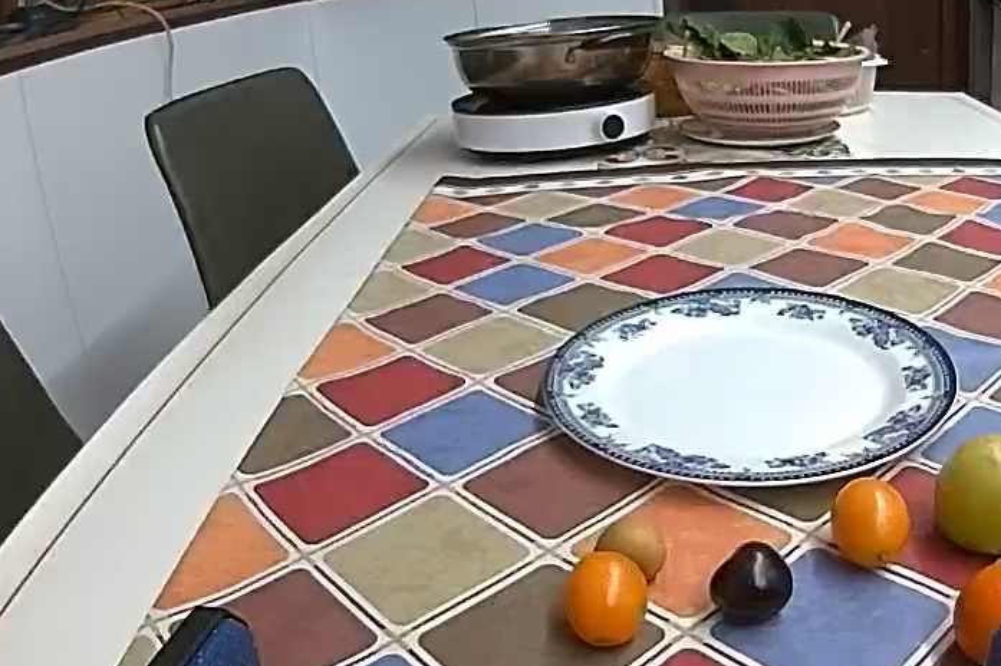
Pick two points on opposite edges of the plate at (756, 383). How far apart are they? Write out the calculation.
Actual size ≈ 21.7 cm
Edge pixels: (545, 386), (955, 386)
Size in the image = 955 - 545 = 410 px
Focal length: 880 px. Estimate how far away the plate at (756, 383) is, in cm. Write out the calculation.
Depth = focal length * actual size / size in the image = 880 * 21.7 / 410 = 46.6 cm
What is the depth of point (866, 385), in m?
0.466
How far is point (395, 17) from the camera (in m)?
2.028
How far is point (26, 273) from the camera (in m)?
0.991
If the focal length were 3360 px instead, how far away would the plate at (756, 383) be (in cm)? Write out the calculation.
Depth = focal length * actual size / size in the image = 3360 * 21.7 / 410 = 177.8 cm
